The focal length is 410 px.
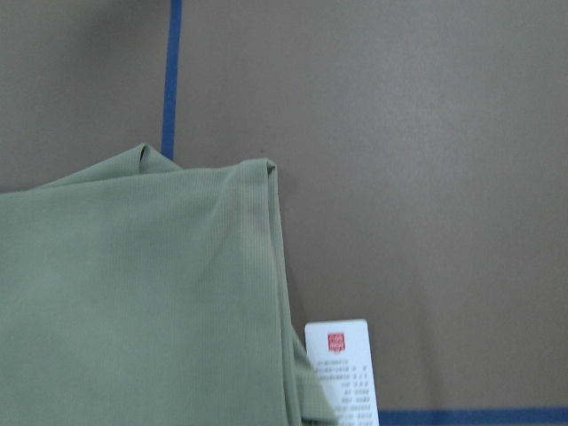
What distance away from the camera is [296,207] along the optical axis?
29.4 cm

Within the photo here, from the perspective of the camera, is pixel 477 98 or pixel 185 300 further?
pixel 477 98

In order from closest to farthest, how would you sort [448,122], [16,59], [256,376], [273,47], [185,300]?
[256,376], [185,300], [448,122], [273,47], [16,59]

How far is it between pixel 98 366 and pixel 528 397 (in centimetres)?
27.0

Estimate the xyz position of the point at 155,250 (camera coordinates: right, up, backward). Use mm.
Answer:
(-93, -28, -294)

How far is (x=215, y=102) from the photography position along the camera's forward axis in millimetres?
326

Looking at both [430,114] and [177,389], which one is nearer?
[177,389]

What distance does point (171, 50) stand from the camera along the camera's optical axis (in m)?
0.345

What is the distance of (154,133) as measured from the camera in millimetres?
324

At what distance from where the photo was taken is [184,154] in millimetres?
315

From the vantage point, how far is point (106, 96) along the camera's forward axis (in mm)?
338

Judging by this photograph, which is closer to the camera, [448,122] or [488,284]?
[488,284]

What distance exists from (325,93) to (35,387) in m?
0.290

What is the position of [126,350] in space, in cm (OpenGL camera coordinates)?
(-10.6, -9.2, -27.3)

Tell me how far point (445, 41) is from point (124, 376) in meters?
0.338

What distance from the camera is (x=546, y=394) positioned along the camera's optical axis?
0.799ft

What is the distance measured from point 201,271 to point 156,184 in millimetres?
76

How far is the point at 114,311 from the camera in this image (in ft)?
0.926

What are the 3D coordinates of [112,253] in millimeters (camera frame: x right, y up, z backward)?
(-125, -30, -297)

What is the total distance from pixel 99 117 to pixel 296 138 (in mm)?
162

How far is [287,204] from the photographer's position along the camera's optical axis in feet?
0.969

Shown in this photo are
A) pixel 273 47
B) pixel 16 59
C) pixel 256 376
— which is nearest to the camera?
pixel 256 376

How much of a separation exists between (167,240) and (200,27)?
0.608ft
